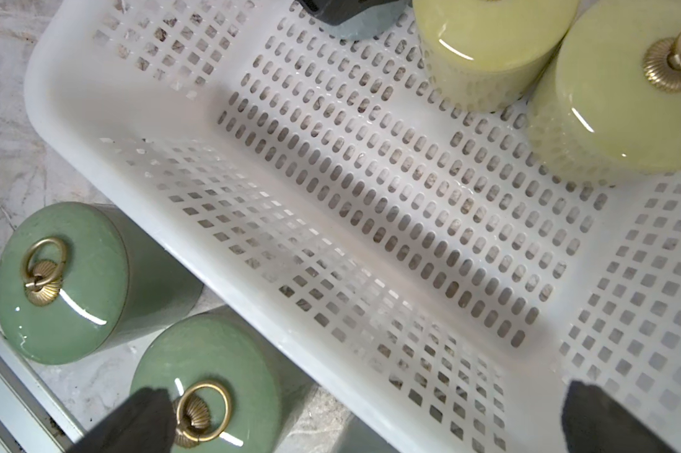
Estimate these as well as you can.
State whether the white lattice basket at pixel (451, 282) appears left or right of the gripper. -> right
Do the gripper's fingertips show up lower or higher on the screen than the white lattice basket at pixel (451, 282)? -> lower
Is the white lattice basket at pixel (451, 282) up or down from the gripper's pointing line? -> down
